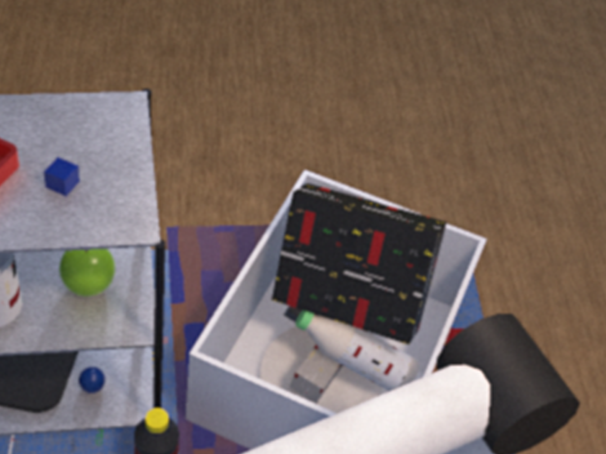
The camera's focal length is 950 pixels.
The camera is separated from the bottle at (360, 351) by 1.4 m.
The z-distance from the camera to the spot at pixel (538, 373) is 0.9 m.
From where the picture was taken, the spot at pixel (59, 355) is about 1.4 m away.
Of the spot at pixel (528, 348) and the spot at pixel (204, 405), the one sitting further away is the spot at pixel (204, 405).
Along the camera's viewing axis, the spot at pixel (253, 288) is 1.5 m out.
The spot at pixel (36, 389) is at a depth of 1.4 m.
From the spot at pixel (105, 373) to the bottle at (360, 351) it is 0.4 m.
